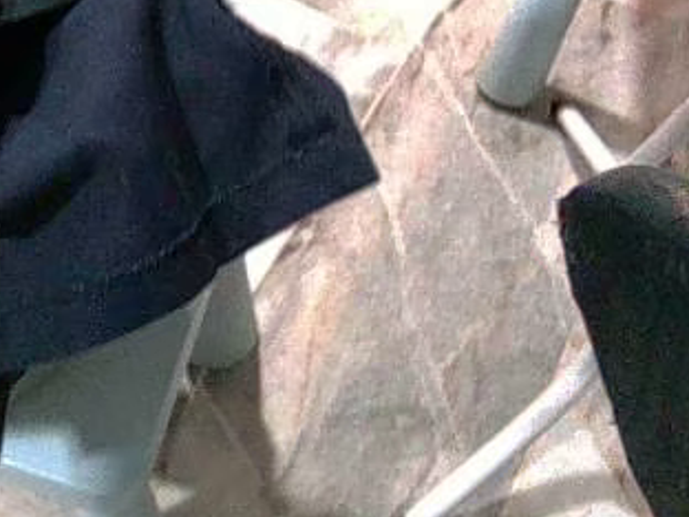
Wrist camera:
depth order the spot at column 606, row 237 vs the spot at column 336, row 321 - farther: spot at column 336, row 321
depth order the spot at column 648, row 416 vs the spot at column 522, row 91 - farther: spot at column 522, row 91
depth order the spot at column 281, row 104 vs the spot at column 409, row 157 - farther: spot at column 409, row 157
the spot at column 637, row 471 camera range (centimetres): 9.8
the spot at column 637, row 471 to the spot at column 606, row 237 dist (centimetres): 2.3
